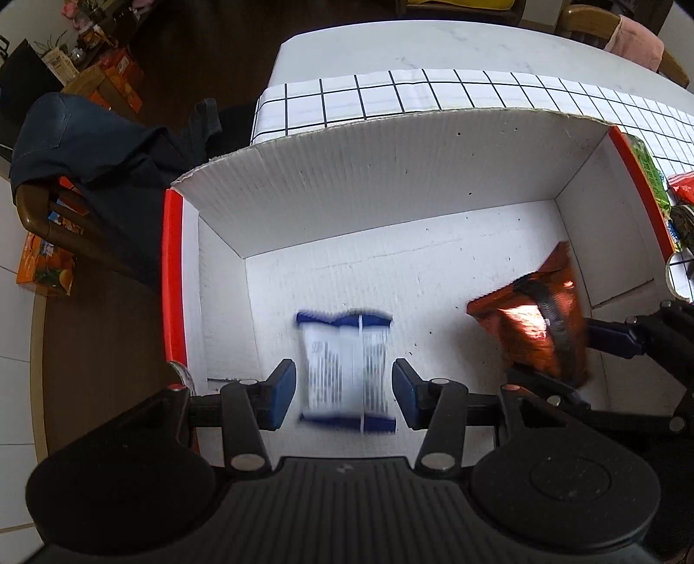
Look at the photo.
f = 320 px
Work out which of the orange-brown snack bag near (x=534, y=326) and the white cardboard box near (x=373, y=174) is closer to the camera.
orange-brown snack bag

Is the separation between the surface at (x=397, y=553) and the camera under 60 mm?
yes

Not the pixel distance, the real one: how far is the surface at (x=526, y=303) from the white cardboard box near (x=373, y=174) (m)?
0.113

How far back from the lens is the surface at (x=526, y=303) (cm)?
15.3

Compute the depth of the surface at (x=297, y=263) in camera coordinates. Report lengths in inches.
9.6

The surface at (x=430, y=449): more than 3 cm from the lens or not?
yes

